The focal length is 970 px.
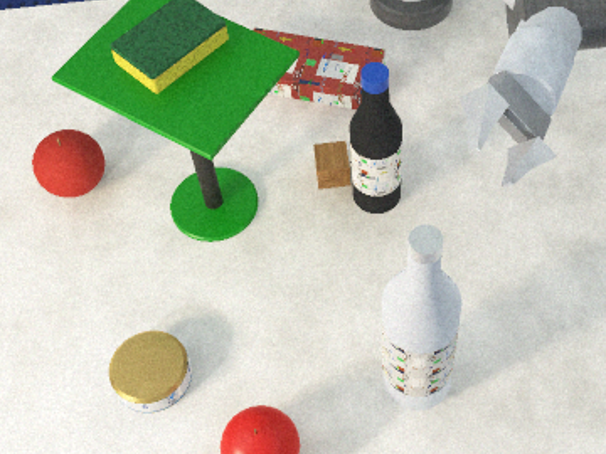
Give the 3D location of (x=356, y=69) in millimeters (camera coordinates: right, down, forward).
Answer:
(70, -208, 1273)

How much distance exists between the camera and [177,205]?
3.979ft

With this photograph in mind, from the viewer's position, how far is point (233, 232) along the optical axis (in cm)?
118.7

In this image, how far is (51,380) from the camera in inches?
43.79

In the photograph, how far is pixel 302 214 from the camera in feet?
3.946

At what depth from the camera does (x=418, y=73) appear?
1.309 metres

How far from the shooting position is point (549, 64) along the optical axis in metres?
0.968

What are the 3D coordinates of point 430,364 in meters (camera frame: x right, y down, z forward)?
(0.125, 0.135, 0.954)

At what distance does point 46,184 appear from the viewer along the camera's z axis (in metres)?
1.195

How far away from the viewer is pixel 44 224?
1222mm

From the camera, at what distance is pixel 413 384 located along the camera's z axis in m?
0.997

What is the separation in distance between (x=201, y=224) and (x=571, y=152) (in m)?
0.478

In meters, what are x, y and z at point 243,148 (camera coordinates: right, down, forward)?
(-0.076, -0.101, 1.262)
